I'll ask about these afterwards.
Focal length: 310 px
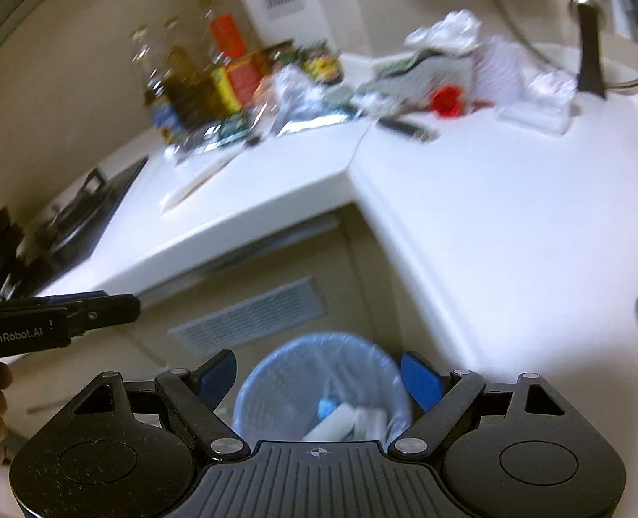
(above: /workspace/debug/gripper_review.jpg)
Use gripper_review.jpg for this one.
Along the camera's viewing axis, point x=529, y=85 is 28.3 cm out.
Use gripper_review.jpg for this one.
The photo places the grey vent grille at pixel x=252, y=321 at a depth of 43.3 cm.
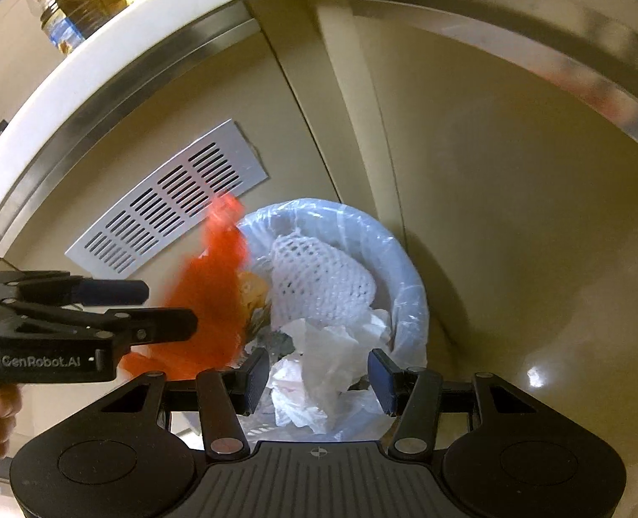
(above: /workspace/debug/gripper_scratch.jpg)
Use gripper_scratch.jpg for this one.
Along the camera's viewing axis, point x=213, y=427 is 6.0 cm out.
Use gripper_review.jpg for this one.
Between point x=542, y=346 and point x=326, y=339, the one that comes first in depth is point x=542, y=346.
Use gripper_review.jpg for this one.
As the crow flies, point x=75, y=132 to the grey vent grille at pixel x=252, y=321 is 79.5 cm.
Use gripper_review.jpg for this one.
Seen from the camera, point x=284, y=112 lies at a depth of 43.8 cm.
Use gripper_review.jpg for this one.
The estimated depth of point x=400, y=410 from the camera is 33.9 cm.
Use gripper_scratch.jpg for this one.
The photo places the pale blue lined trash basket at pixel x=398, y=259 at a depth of 24.5 cm.
